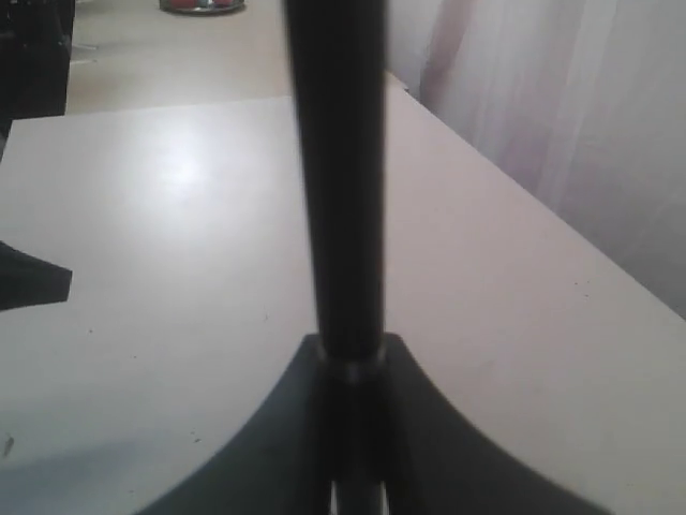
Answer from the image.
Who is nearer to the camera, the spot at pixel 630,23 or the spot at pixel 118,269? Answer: the spot at pixel 118,269
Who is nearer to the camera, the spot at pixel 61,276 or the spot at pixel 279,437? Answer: the spot at pixel 279,437
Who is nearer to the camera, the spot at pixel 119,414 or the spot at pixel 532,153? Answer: the spot at pixel 119,414
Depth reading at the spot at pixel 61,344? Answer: 53.5 cm
